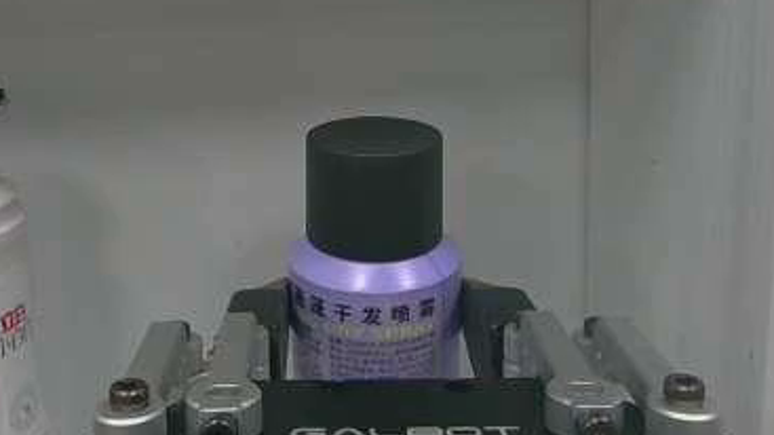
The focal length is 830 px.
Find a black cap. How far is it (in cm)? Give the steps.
Pixel: (376, 167)
Opposite edges: (306, 188), (441, 188)
Apparent size = 441 - 306 = 135 px
Real size ≈ 3.2 cm
Depth = focal length * real size / apparent size = 830 * 3.2 / 135 = 19.7 cm
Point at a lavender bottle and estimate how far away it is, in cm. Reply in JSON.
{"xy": [376, 273], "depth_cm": 19.4}
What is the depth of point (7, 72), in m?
0.25
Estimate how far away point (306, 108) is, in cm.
25.9
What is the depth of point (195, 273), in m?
0.27
